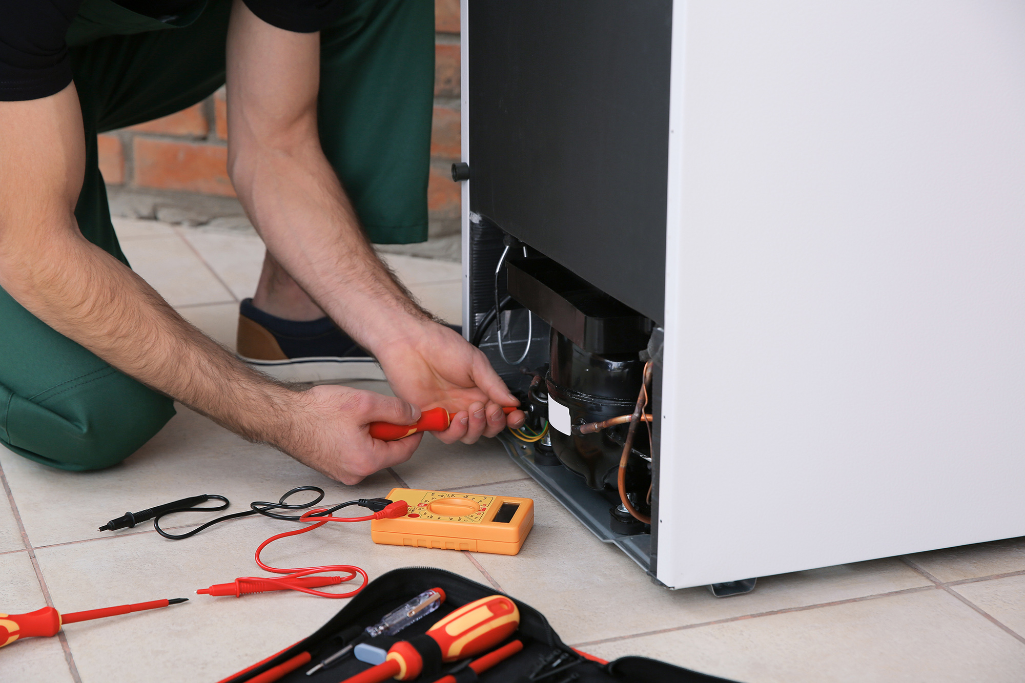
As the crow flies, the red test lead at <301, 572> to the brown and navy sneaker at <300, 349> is 1.6 ft.
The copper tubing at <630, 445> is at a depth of 3.7 ft.
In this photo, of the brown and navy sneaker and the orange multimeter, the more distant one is the brown and navy sneaker.
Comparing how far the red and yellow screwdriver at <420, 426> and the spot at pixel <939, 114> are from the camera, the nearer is the spot at pixel <939, 114>.
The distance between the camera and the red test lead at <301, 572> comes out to 3.7 ft.
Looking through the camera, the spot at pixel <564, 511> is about 4.1 ft away.
